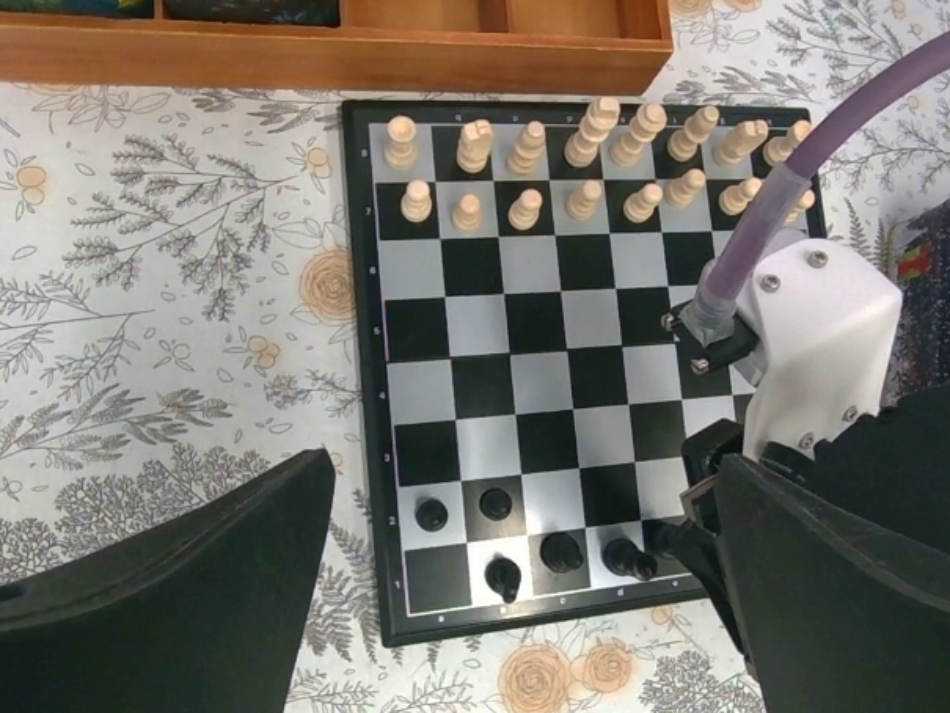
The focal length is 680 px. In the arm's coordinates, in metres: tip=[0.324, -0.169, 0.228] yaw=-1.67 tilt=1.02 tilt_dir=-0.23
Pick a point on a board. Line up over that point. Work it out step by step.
Board: pixel (536, 398)
Going straight down, the gripper lands at: (443, 470)
Offset right in the picture ~ 0.047 m
Offset up in the picture ~ 0.038 m
Picture right, in the arm's axes = (cos(yaw), sin(yaw)) = (cos(-1.67), sin(-1.67)) = (-0.099, -0.995)
Picture up, in the arm's axes = (-sin(yaw), cos(yaw)) = (0.995, -0.099)
Move = offset right * picture right + offset up * picture up = 0.047 * (-0.099, -0.995) + 0.038 * (0.995, -0.099) = (0.033, -0.051) m
Goal = tip + move = (0.324, -0.169) + (0.033, -0.051) = (0.357, -0.220) m
Length of the move = sqrt(0.033**2 + (-0.051)**2) = 0.061 m
Lined up before the move (within 0.02 m)? 0.061 >= 0.02, so no
